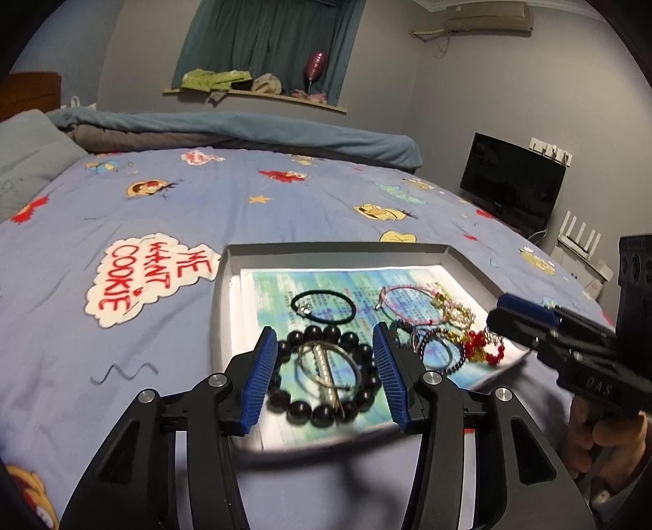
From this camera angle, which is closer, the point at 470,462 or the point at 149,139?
the point at 470,462

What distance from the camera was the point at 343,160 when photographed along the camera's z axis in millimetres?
1035

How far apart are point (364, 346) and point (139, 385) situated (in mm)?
167

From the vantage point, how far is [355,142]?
1.027 m

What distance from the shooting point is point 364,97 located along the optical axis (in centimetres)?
194.0

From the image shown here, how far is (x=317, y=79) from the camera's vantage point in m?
2.102

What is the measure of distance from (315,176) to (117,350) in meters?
0.642

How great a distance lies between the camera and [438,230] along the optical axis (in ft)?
1.612

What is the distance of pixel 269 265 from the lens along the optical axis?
0.833 ft

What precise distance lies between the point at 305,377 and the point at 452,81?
8.186 ft

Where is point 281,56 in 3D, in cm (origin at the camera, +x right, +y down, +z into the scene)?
(-47.0, -224.4, 189.8)

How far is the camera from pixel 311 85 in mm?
2158

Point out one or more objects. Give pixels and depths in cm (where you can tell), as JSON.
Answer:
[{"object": "shallow grey tray", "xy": [338, 247], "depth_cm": 27.3}, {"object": "pink cord bracelet", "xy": [408, 304]}, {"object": "gold pearl clip", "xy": [326, 367], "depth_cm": 17.1}, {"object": "dark screen", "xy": [512, 184], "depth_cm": 116.8}, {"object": "black bead bracelet", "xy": [300, 410]}, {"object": "black hair tie", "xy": [324, 308]}]

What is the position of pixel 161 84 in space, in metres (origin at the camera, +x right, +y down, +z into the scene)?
(-1.310, -1.467, 1.241)

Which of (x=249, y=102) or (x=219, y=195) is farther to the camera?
(x=249, y=102)

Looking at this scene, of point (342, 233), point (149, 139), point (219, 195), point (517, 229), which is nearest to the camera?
point (342, 233)

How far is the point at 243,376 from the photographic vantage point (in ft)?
0.259

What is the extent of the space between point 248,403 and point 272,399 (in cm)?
7.6
